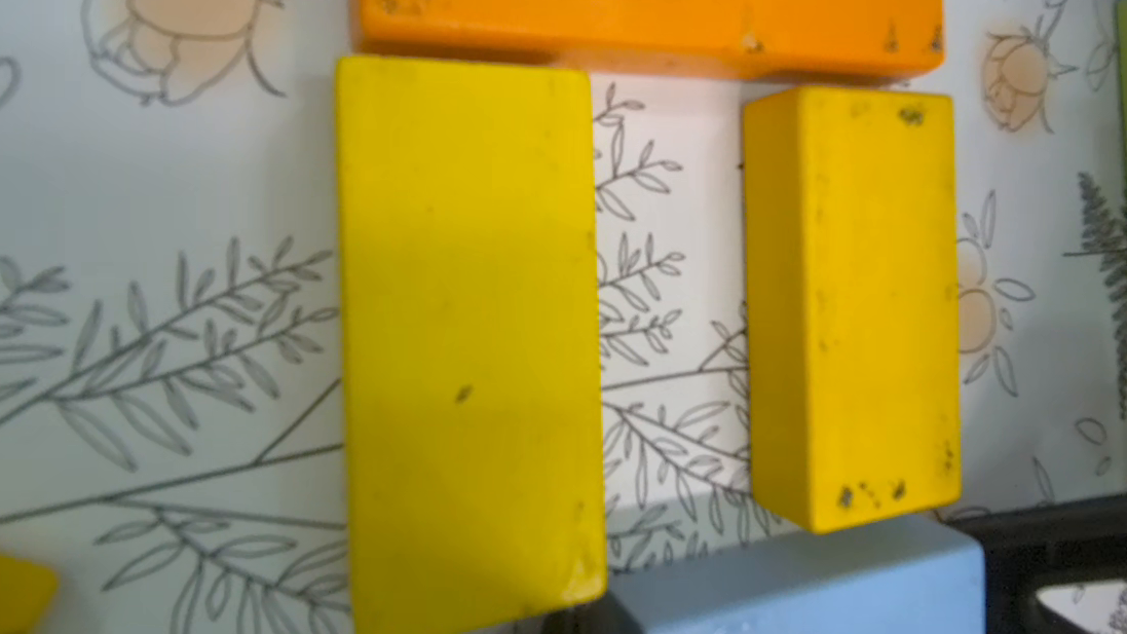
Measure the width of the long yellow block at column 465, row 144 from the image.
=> Approx. 2.9 centimetres
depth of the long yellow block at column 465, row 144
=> Approx. 7.9 centimetres
